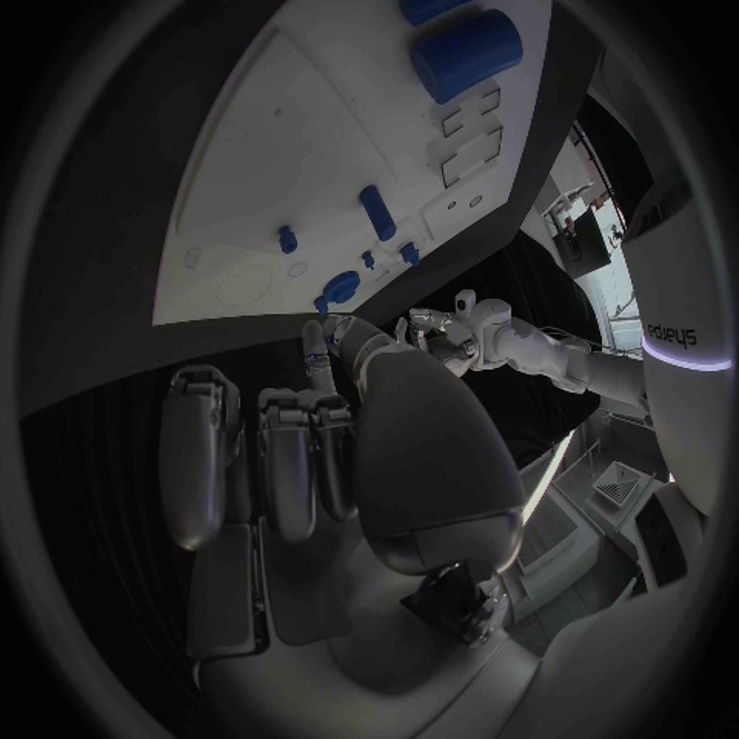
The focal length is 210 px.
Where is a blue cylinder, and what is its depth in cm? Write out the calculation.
Pixel: (370, 196)
Opposite edges: (366, 188), (390, 238)
Size in pixels = √((390 − 366)² + (238 − 188)²) = 55 px
Real size ≈ 4.1 cm
Distance from the camera = focal length × real size ÷ size in pixels = 210 × 4.1 ÷ 55 = 15.7 cm
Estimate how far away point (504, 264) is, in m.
1.121
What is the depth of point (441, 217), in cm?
25.6
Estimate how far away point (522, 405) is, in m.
1.139
